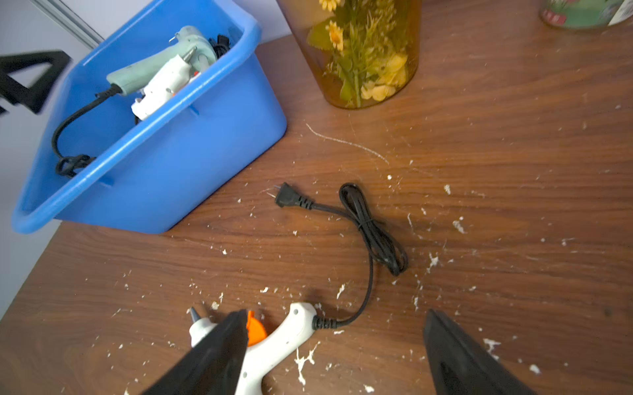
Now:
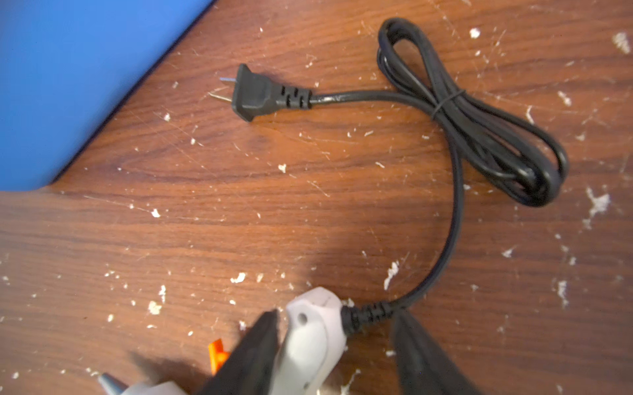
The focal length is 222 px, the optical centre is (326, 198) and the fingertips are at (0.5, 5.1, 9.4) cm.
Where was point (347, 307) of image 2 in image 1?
[317, 313]
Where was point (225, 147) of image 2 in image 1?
[267, 219]
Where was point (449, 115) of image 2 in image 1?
[364, 230]
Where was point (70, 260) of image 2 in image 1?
[169, 276]
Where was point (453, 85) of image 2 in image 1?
[368, 215]
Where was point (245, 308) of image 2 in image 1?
[265, 307]
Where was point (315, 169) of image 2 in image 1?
[310, 234]
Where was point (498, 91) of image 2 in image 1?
[397, 204]
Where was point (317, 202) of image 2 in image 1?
[310, 252]
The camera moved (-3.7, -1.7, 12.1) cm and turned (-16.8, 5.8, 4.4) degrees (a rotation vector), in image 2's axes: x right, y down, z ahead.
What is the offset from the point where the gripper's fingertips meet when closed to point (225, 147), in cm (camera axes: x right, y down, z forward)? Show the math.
Same point in image 1: (267, 219)
Lens distortion: small
Corrected for the turn = (267, 219) rotated by (16.8, -5.8, -4.4) degrees = (240, 159)
Parallax in x = 240 - 225 = 15 px
Pixels from centre = 240 - 326 = -86 px
Depth = (focal length * move right - pixels from centre * move ahead) / parallax = (222 * (-3.7) - (-86) * 12.1) / 15 = (-821.4 - (-1040.6)) / 15 = 219.2 / 15 = 14.6 cm
Right of the camera ≈ -6.7 cm
Down from the camera ≈ -3.2 cm
From the fingertips = (right, down, depth) - fingertips = (-6.7, -3.2, 14.6) - (0.5, 5.1, 9.4) = (-7.2, -8.3, 5.2) cm
Between the fingers? no
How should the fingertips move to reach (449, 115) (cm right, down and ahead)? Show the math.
Same point in image 1: (364, 230)
Lens distortion: small
Corrected for the turn = (364, 230) rotated by (16.8, -5.8, -4.4) degrees = (341, 162)
Parallax in x = 341 - 449 = -108 px
Pixels from centre = 341 - 326 = 15 px
Depth = (focal length * move right - pixels from centre * move ahead) / parallax = (222 * (-3.7) - 15 * 12.1) / (-108) = (-821.4 - 181.5) / (-108) = -1002.9 / (-108) = 9.3 cm
Right of the camera ≈ 5.1 cm
Down from the camera ≈ -3.3 cm
From the fingertips = (right, down, depth) - fingertips = (5.1, -3.3, 9.3) - (0.5, 5.1, 9.4) = (4.6, -8.4, -0.1) cm
Between the fingers? no
